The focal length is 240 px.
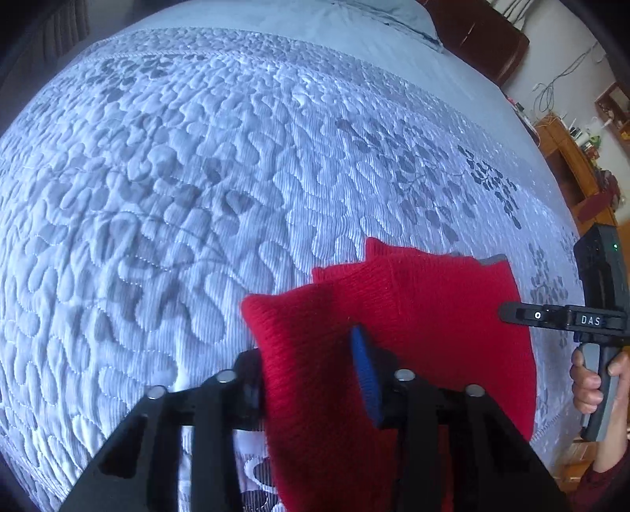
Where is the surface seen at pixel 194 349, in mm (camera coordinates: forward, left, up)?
(111, 63, -43)

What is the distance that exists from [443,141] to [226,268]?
1.227 ft

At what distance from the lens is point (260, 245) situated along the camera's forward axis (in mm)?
151

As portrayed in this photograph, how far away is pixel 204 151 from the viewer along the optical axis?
16.0cm

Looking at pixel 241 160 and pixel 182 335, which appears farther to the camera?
pixel 241 160

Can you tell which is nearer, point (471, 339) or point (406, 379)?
point (406, 379)

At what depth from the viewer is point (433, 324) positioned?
0.143m

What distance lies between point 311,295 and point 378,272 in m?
0.046

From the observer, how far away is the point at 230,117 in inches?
7.03

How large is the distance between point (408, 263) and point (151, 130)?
0.231 metres

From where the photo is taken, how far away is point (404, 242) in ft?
0.629

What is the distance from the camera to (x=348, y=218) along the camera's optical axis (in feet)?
0.594

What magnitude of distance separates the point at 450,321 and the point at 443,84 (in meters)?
0.692

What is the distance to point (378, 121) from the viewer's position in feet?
0.849

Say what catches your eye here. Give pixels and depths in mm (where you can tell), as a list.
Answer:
- quilted bedspread (177,177): 144 mm
- folded red knit garment (414,310): 140 mm
- dark headboard (480,35)

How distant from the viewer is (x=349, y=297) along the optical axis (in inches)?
5.27

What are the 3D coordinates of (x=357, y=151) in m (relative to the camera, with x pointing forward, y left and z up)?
(0.216, -0.043, 0.115)

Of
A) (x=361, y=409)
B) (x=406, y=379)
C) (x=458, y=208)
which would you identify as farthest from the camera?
(x=458, y=208)
